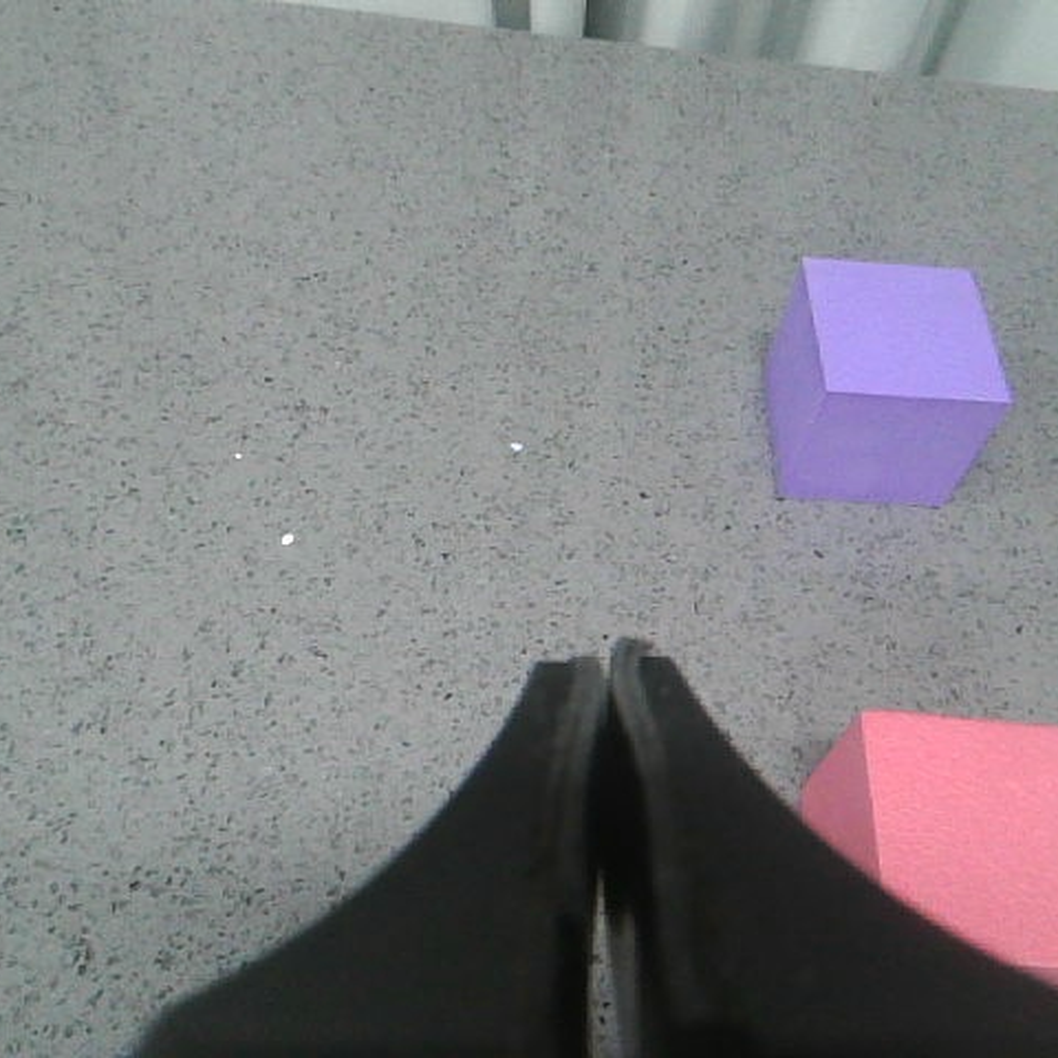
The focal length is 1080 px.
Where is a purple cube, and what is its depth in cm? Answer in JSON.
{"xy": [887, 384], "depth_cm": 34.4}
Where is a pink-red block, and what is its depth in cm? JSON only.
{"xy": [975, 816], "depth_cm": 26.4}
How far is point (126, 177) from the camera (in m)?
0.446
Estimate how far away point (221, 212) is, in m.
0.440
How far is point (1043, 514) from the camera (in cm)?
39.7
